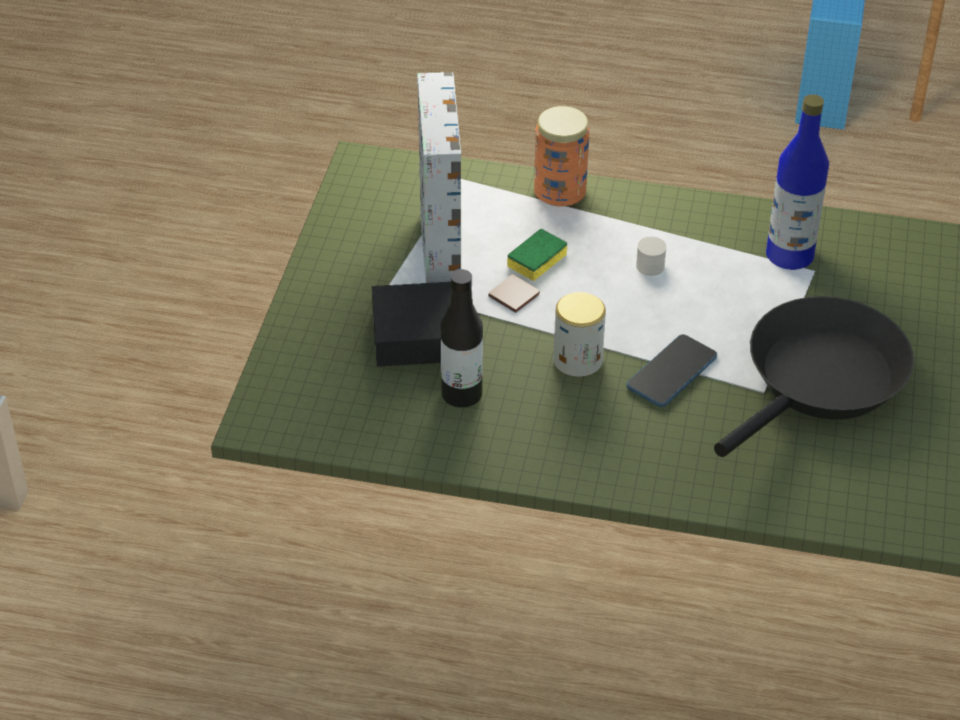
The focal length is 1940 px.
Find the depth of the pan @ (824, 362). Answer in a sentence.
The camera sees the pan @ (824, 362) at a depth of 2.89 m.
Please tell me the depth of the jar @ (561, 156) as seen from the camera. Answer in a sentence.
The camera depth at the jar @ (561, 156) is 3.07 m.
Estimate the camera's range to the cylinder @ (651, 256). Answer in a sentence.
The cylinder @ (651, 256) is at a depth of 3.01 m.
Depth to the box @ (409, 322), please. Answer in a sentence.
The camera's distance to the box @ (409, 322) comes out to 2.88 m.
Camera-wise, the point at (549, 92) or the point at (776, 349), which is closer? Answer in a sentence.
Between the point at (549, 92) and the point at (776, 349), the lens is nearest to the point at (776, 349).
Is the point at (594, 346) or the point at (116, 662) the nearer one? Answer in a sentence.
In the depth comparison of the point at (594, 346) and the point at (116, 662), the closer one is the point at (594, 346).
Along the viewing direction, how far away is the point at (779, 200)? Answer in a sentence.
From the lens, the point at (779, 200) is about 2.97 m away.
